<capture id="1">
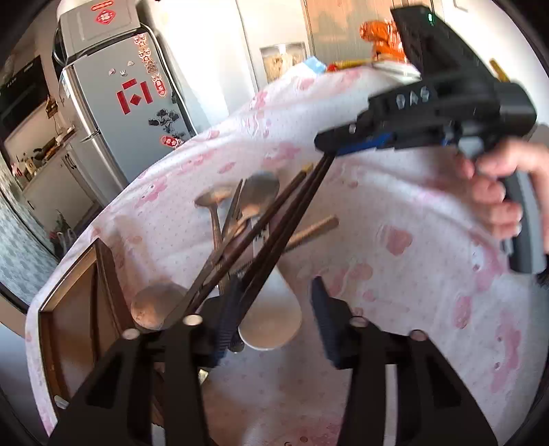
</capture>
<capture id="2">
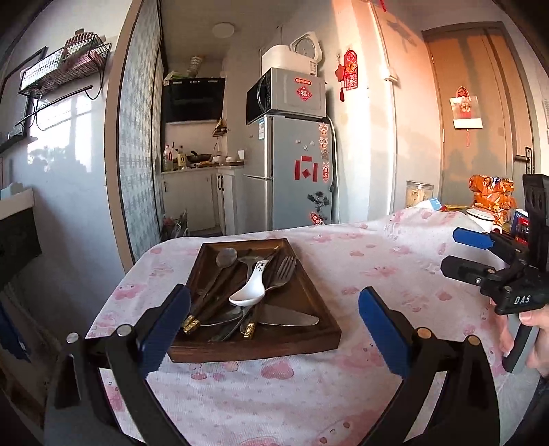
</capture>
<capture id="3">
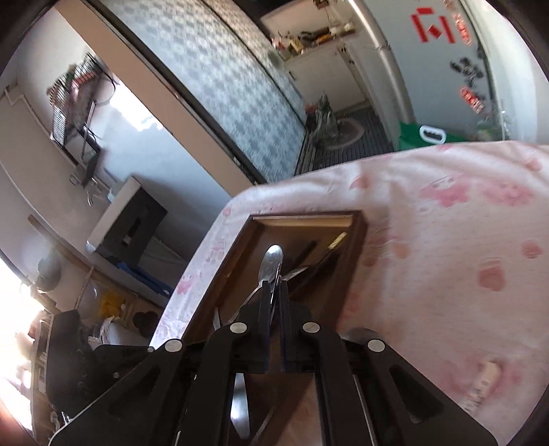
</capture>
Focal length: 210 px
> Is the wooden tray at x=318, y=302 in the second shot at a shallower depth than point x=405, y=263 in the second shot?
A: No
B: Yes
B
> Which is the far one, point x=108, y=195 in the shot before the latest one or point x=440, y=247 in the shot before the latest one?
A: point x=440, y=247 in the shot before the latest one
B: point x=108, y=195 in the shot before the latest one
B
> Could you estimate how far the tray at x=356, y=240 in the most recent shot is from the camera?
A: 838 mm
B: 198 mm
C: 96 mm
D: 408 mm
B
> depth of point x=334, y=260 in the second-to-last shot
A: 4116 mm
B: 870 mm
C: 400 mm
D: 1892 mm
C
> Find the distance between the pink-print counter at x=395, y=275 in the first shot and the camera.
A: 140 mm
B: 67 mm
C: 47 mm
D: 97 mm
A
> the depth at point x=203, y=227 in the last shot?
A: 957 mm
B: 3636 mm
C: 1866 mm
A
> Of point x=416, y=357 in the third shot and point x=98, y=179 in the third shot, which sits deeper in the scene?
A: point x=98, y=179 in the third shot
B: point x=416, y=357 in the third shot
A
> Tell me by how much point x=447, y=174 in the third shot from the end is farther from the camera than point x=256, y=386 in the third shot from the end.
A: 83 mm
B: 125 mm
A
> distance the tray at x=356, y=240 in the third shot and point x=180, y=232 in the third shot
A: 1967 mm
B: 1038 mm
B
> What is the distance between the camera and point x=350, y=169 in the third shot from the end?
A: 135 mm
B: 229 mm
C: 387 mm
B
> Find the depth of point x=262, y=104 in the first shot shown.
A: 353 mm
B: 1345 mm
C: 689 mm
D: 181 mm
A
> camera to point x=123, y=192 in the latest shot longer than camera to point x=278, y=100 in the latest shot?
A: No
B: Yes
A
